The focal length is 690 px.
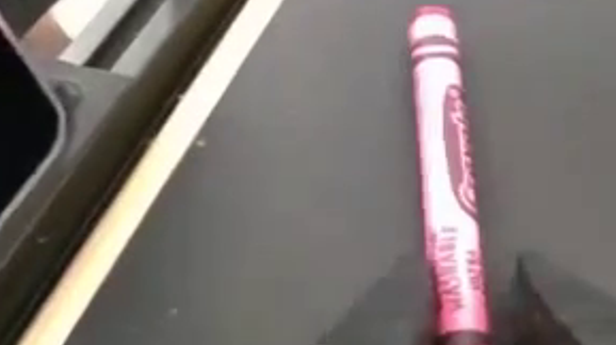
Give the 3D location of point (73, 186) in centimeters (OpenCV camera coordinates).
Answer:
(-4.1, 0.3, 13.0)

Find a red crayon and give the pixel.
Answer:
(450, 235)

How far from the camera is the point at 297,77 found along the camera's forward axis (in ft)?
0.47

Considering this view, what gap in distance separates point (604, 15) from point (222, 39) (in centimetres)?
8.3

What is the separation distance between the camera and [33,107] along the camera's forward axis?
115 millimetres

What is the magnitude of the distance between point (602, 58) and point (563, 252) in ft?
0.16

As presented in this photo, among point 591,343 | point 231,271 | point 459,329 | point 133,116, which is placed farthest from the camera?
point 133,116

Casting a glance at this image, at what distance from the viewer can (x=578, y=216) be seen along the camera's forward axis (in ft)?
0.38

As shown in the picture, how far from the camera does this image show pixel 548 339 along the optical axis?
8.9 centimetres

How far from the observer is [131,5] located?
159 millimetres

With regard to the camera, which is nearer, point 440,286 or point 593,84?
point 440,286

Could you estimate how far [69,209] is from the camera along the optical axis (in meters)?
0.13

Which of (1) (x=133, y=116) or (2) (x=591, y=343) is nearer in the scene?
(2) (x=591, y=343)

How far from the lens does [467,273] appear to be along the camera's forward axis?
10.4 centimetres

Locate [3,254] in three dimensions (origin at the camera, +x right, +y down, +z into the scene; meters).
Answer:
(-0.047, 0.013, 0.117)

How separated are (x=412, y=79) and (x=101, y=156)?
0.06 m

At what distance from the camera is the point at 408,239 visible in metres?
0.12
